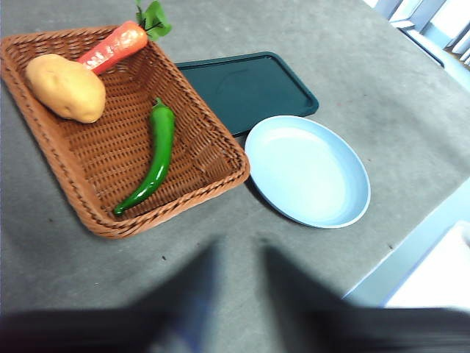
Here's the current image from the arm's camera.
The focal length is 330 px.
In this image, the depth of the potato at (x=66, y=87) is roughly 36.8 centimeters.
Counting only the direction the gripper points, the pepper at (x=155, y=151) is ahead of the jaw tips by 28.1 centimeters.
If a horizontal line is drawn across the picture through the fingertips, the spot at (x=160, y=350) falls below it.
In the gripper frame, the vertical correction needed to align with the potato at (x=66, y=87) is 3.4 centimeters up.
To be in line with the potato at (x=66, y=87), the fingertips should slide 19.2 centimeters to the left.
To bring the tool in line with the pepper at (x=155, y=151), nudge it left.
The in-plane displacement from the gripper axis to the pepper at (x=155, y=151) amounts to 10.3 centimeters to the left and 4.0 centimeters down.
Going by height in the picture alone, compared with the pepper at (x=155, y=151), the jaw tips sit lower.
